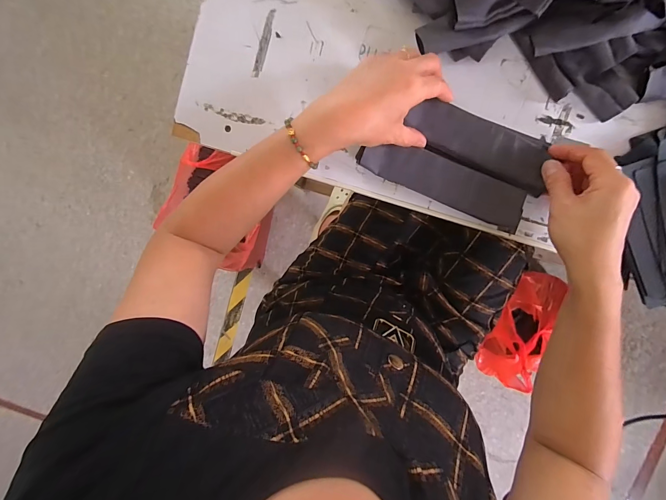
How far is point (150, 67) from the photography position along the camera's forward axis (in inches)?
46.26

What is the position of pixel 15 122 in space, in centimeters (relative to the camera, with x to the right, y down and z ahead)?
(-120.6, -48.3, 122.2)

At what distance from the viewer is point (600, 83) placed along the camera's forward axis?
349mm

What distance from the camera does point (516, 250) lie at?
0.48m

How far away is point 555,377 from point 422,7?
0.43 m

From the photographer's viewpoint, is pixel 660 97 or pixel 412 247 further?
pixel 412 247

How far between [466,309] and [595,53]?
35.5cm

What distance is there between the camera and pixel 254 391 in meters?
0.24

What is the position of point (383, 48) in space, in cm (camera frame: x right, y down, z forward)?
(6.1, -23.9, 38.1)

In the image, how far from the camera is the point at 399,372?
30.2 centimetres

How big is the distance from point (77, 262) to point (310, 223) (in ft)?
3.24

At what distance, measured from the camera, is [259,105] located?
39.8 centimetres

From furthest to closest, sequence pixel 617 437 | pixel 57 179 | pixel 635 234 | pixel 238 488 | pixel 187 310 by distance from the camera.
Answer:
pixel 57 179
pixel 635 234
pixel 617 437
pixel 187 310
pixel 238 488

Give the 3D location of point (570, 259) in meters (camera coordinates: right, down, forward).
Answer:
(0.230, 0.010, 0.311)

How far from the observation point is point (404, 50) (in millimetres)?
323

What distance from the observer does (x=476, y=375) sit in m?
1.17

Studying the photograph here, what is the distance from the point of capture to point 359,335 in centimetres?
32.1

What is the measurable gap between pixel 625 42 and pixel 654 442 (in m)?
1.44

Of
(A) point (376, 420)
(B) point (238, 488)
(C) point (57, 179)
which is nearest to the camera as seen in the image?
(B) point (238, 488)

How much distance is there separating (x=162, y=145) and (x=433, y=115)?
1186 mm

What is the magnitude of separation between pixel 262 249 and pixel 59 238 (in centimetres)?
85.1

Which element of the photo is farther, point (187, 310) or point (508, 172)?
point (508, 172)

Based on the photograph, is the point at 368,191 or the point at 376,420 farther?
the point at 368,191
